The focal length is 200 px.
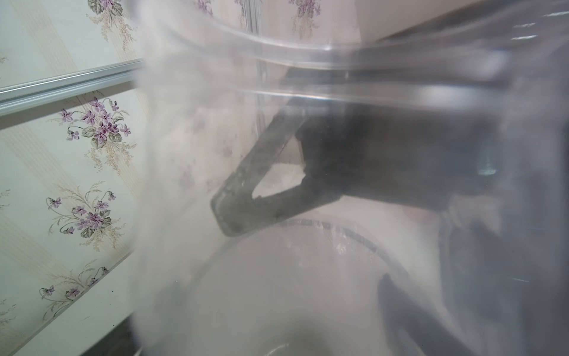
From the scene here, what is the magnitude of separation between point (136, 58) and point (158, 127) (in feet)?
0.51

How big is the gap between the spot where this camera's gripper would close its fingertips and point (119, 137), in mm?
567

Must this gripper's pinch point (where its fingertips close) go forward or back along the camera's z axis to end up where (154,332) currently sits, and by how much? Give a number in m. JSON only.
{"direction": "back", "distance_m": 0.017}

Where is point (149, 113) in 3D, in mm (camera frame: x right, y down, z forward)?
(-351, -155, 534)

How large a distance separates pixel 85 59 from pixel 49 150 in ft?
0.60

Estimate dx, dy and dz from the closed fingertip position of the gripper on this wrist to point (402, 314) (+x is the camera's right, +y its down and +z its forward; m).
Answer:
(0.047, 0.000, -0.017)

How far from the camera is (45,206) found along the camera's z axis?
1.295 ft

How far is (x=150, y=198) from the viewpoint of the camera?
565mm

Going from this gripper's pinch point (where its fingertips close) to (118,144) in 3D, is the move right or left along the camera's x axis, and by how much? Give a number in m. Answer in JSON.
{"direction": "left", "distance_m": 0.395}

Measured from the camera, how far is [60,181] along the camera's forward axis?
40.7 cm

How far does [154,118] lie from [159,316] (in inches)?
23.01

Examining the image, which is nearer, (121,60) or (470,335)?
(470,335)

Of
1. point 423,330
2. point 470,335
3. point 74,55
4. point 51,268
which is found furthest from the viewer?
point 51,268

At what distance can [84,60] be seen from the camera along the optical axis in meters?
0.40

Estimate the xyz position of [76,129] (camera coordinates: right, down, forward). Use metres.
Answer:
(-0.424, -0.088, 0.414)

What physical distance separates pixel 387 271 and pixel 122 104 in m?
0.62

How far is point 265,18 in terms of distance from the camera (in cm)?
71.2

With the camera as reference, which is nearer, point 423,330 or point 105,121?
point 423,330

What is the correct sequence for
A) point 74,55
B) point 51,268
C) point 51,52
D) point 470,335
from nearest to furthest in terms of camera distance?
point 470,335
point 51,52
point 74,55
point 51,268

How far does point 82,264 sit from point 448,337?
672 millimetres

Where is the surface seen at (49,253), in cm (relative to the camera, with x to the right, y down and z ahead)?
(-48.1, 15.2, 41.3)

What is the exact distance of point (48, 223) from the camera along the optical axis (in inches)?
15.89

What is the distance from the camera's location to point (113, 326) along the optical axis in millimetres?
400

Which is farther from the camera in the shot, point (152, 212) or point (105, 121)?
point (152, 212)

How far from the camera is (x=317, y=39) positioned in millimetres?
662

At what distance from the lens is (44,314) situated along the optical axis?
424 mm

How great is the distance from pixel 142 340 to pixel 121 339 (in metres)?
0.01
